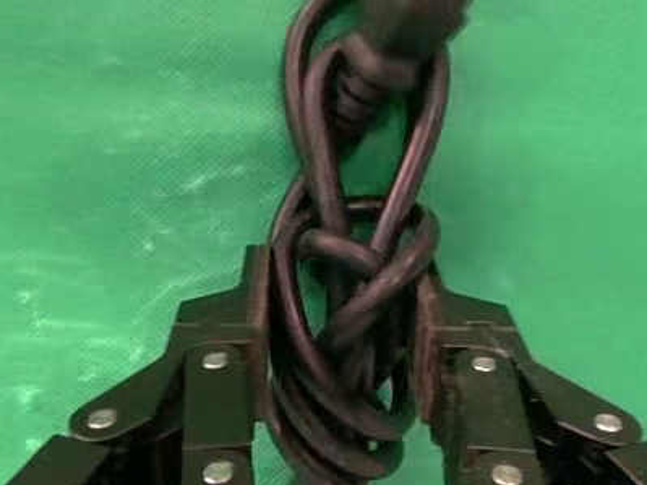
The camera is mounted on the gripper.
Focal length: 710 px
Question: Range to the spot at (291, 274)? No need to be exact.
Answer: 6 in.

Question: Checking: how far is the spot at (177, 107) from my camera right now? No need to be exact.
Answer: 7 in.

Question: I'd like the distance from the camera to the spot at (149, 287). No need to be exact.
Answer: 7 in.

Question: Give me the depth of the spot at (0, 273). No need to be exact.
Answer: 7 in.

